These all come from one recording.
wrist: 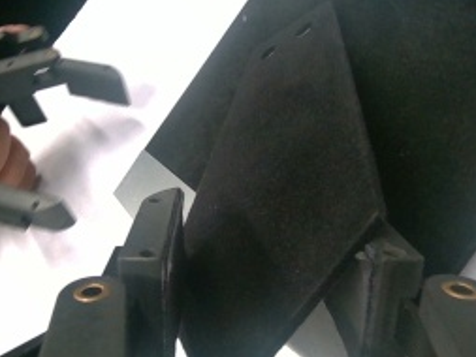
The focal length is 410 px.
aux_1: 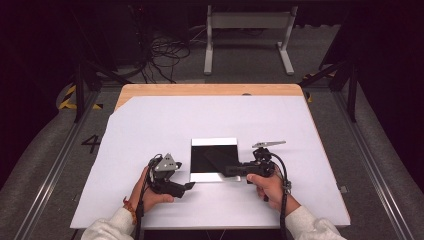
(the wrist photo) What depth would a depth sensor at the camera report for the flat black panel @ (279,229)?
about 0.083 meters
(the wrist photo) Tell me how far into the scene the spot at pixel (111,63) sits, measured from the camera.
about 0.314 meters
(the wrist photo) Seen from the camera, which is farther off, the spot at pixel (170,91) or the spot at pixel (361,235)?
the spot at pixel (170,91)
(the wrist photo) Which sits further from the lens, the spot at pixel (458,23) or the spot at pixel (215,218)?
the spot at pixel (458,23)
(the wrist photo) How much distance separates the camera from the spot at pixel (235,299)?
about 0.080 meters
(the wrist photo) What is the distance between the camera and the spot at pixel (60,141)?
about 0.302 meters
